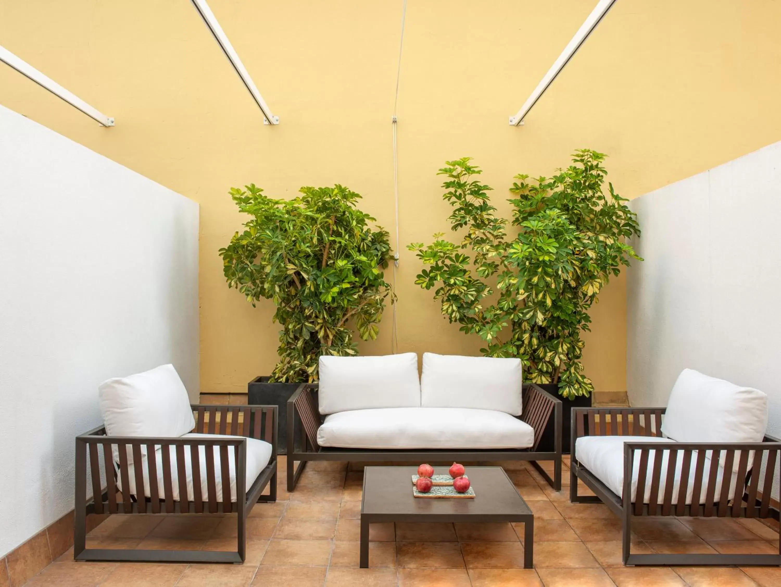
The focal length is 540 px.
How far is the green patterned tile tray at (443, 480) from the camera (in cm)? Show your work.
Edges: (411, 479), (468, 479)
Actual size ≈ 32.1 cm
Apparent size = 468 − 411 = 57 px
Distance from the camera = focal length × actual size ÷ apparent size = 540 × 32.1 ÷ 57 = 304.1 cm
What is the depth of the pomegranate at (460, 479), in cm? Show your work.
Edges: (459, 464), (461, 493)
Actual size ≈ 15.3 cm
Apparent size = √((461 − 459)² + (493 − 464)²) = 29 px
Distance from the camera = focal length × actual size ÷ apparent size = 540 × 15.3 ÷ 29 = 284.9 cm
